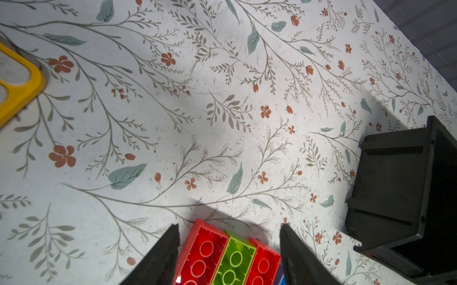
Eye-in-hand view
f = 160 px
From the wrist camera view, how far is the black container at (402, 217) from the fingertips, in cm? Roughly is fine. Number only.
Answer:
21
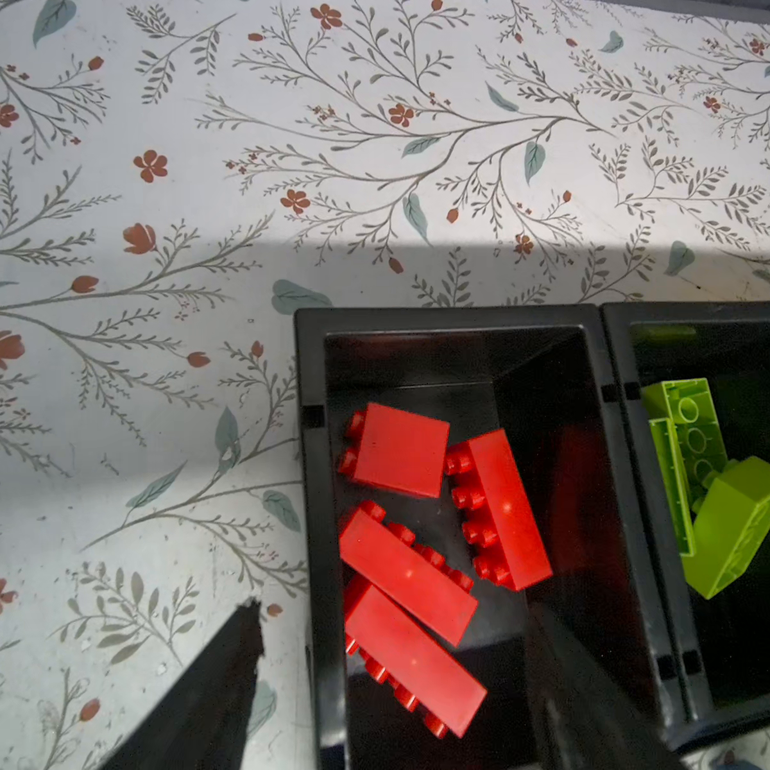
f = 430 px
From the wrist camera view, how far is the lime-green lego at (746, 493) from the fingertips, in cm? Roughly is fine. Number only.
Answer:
19
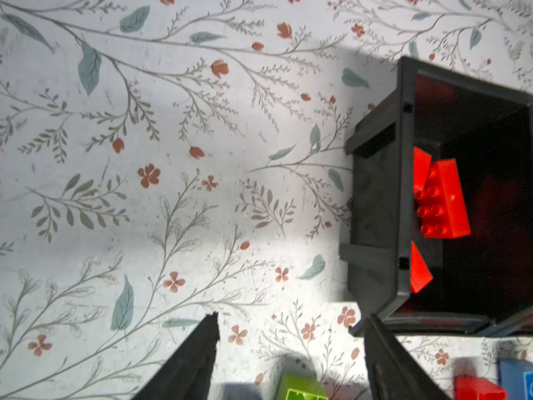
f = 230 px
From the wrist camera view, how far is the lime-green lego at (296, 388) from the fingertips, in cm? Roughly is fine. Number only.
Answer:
10
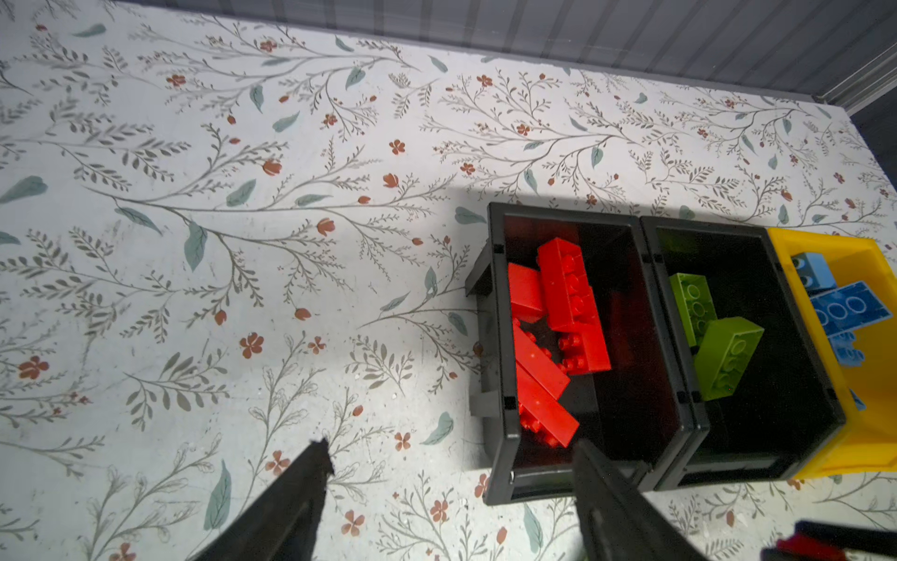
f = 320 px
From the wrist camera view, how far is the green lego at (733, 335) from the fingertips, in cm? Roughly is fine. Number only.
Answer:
26
